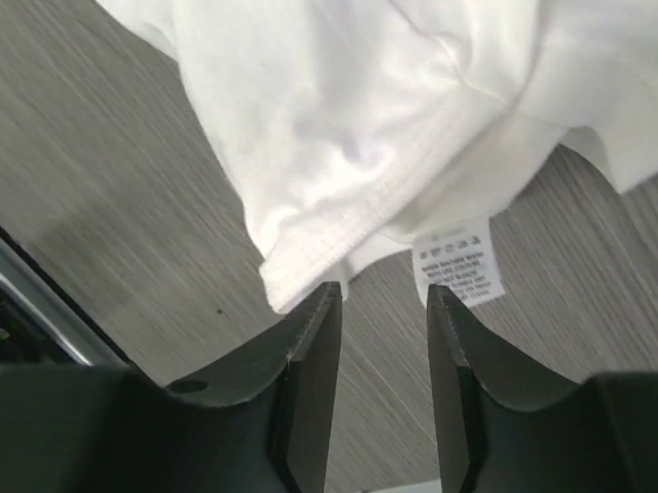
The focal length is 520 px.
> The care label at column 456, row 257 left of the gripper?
No.
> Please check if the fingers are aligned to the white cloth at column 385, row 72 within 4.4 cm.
Yes.
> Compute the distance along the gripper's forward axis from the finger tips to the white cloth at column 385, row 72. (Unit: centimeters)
Approx. 6.8 cm.
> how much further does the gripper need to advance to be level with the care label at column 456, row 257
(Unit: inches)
Approx. 1.0 in.
